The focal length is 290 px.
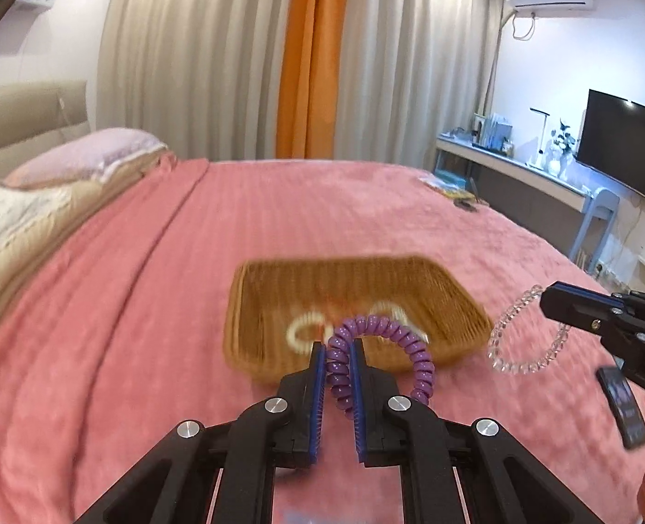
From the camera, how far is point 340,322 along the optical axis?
1.157 ft

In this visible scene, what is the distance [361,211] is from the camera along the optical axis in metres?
0.73

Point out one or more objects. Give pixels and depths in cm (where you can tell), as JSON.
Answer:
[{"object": "blurred wicker basket", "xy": [264, 297], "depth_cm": 37.1}, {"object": "pink bedspread", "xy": [154, 297], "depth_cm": 37.2}, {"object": "purple spiral hair tie", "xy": [376, 338]}]

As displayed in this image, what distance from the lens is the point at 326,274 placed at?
38.6 cm

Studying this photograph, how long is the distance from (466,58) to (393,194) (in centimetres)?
192.4

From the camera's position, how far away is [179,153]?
169.3cm

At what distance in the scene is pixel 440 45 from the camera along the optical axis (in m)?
1.62

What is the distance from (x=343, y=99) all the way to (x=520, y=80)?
4.814 feet

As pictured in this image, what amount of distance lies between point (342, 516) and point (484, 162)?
6.381ft

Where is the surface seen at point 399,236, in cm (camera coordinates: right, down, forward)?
(16.9, -5.7, 60.8)

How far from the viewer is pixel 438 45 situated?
162.5cm

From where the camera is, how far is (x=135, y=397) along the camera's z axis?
0.23 meters

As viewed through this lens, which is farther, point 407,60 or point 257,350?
point 407,60

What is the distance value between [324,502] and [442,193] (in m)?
1.06

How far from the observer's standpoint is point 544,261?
58.8 cm

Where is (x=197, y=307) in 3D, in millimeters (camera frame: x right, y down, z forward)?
(-173, 61, 364)

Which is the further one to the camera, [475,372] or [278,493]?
[475,372]

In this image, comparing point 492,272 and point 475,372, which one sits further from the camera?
point 492,272
